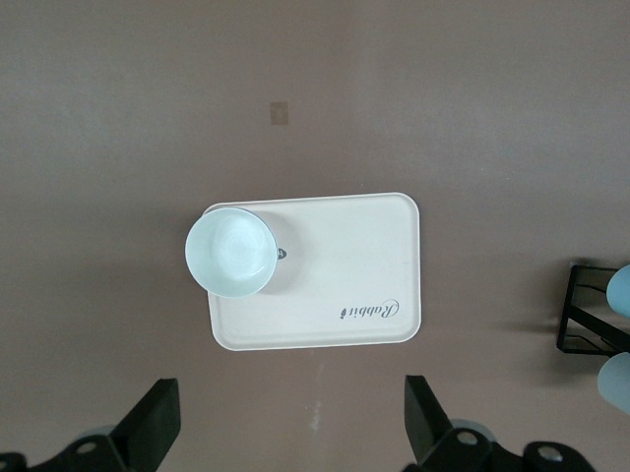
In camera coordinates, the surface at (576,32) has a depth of 19.4 inches.
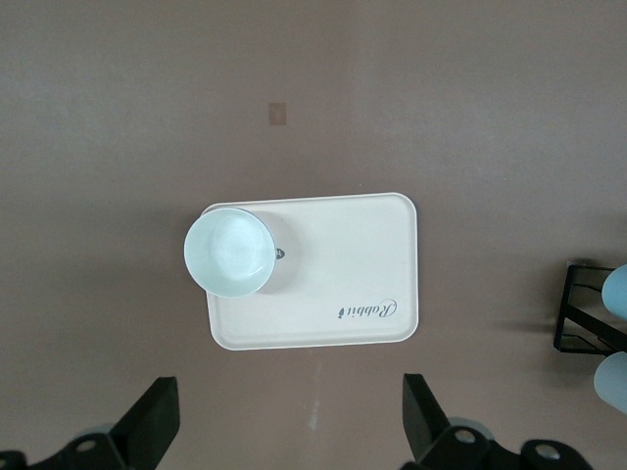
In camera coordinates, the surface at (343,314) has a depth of 22.2 inches.
